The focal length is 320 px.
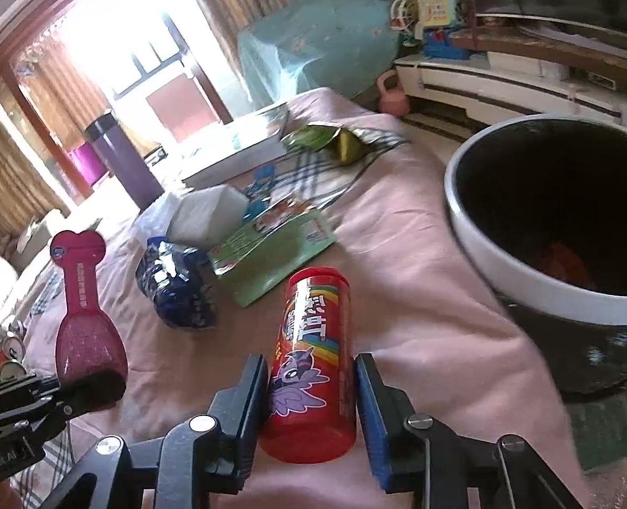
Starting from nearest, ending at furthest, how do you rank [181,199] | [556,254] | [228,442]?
[228,442] → [556,254] → [181,199]

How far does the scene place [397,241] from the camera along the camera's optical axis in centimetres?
20.5

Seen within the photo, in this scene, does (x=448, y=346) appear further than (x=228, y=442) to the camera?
Yes

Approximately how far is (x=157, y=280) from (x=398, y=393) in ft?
0.62

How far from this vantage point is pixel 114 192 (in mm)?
1590

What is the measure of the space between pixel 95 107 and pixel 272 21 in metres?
2.56

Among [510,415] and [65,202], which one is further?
[65,202]

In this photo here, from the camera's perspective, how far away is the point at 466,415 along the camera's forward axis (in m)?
0.11

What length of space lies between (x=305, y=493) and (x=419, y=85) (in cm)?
164.5

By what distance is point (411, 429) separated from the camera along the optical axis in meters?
0.07

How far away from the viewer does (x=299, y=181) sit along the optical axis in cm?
33.3

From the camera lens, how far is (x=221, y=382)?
183 millimetres

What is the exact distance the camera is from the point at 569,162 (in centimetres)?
21.1

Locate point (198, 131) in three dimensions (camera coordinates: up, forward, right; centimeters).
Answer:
(148.1, 343.9, -134.6)

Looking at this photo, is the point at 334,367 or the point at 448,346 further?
the point at 448,346

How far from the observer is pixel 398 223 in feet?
0.71

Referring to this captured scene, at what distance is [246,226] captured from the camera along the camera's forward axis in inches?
9.61

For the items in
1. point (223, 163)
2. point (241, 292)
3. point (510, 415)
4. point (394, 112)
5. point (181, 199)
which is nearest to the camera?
point (510, 415)

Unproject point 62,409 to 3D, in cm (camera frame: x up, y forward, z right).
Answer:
(-7.4, 10.8, -12.5)

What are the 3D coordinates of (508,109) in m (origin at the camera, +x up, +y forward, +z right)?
(0.546, 0.925, 0.711)

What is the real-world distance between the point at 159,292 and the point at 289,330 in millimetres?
123

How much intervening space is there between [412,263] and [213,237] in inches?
5.94

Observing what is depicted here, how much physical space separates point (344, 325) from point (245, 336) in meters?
0.10
